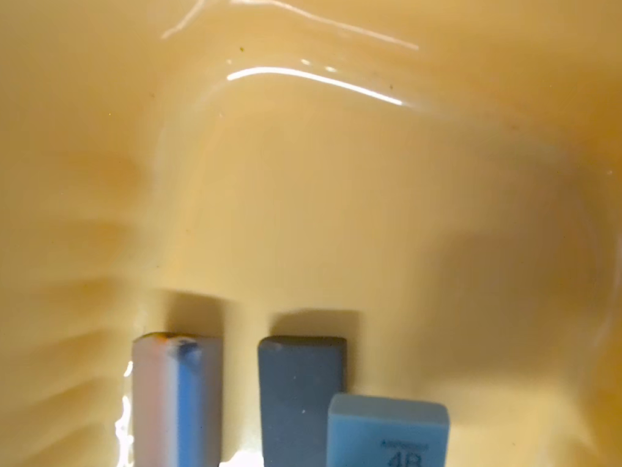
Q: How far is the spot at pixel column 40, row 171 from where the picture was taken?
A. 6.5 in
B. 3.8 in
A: B.
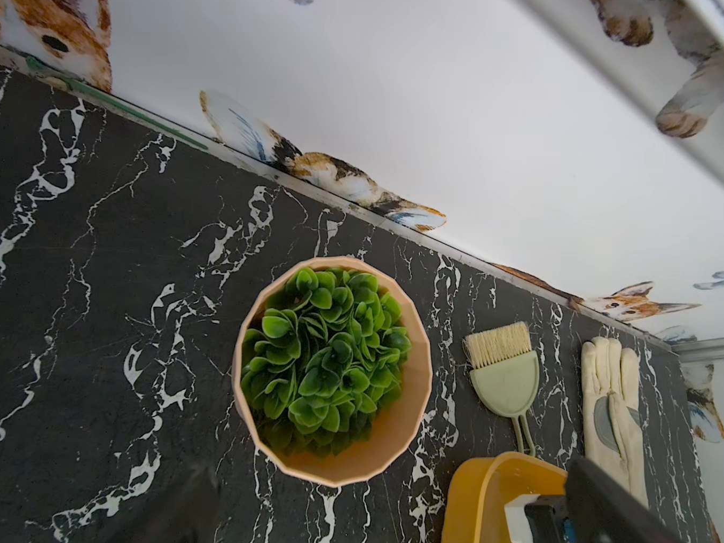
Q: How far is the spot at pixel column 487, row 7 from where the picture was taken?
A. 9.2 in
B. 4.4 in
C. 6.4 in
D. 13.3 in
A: A.
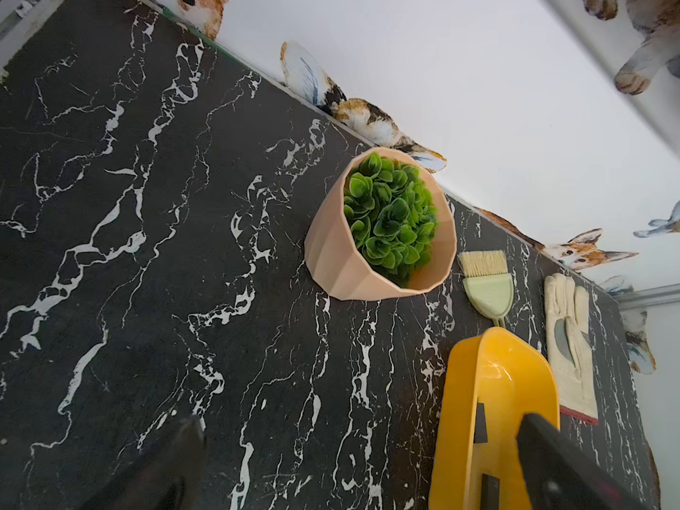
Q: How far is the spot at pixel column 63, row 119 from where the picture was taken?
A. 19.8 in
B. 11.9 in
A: B.
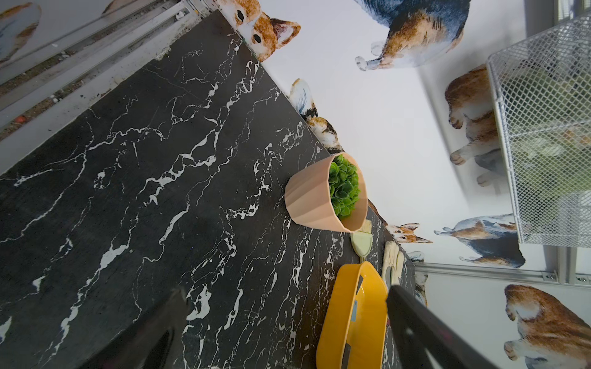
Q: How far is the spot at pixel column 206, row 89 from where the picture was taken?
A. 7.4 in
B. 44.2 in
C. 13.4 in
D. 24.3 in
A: C.
